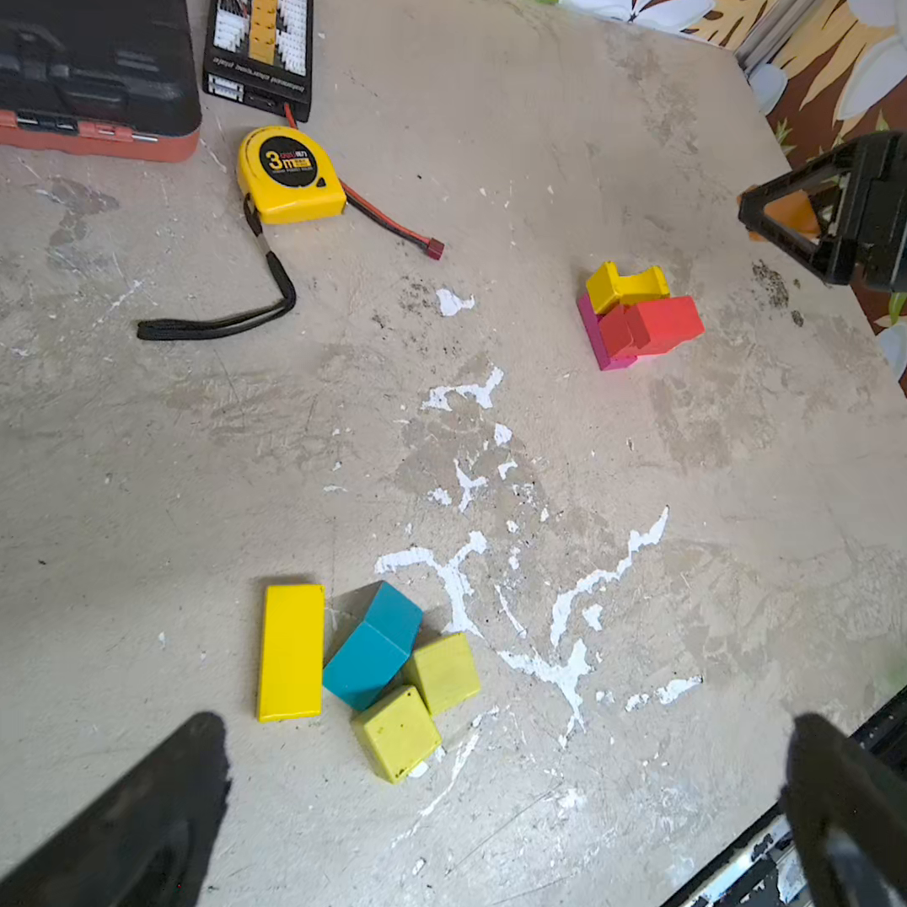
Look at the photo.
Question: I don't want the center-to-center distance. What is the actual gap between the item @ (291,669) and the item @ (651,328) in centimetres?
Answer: 25.9

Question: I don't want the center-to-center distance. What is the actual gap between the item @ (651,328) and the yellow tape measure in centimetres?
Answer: 20.0

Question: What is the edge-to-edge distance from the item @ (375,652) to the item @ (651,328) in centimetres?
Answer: 22.9

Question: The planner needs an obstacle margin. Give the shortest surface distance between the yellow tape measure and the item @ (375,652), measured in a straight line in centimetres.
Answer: 21.9

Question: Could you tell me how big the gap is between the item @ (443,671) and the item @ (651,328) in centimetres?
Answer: 22.7

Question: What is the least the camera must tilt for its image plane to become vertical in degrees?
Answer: 61

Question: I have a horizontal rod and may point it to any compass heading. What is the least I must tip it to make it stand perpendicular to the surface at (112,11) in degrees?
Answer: 89

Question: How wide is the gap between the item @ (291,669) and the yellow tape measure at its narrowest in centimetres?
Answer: 20.7

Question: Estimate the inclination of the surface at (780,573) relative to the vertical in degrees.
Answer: 90

